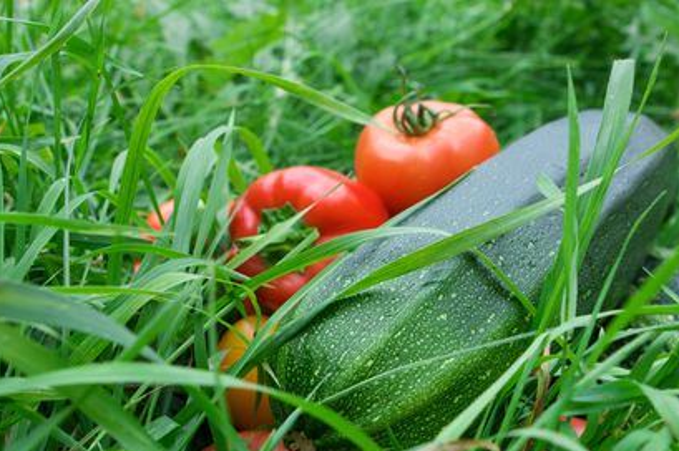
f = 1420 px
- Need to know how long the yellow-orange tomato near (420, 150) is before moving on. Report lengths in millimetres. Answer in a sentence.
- Physically, the yellow-orange tomato near (420, 150) is about 80 millimetres in length.
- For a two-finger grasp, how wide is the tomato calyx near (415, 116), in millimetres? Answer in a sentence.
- The breadth of the tomato calyx near (415, 116) is about 34 millimetres.
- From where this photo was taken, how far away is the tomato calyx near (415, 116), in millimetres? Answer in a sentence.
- The tomato calyx near (415, 116) has a depth from the camera of 818 millimetres.
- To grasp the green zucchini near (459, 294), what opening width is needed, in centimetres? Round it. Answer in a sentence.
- Side to side, the width of the green zucchini near (459, 294) is about 8 centimetres.
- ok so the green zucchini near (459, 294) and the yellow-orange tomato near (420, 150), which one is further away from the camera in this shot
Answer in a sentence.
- Between the green zucchini near (459, 294) and the yellow-orange tomato near (420, 150), the one lying at greater depth is the yellow-orange tomato.
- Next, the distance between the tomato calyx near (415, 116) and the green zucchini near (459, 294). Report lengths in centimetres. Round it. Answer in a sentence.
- The tomato calyx near (415, 116) and the green zucchini near (459, 294) sit about 19 centimetres from each other.
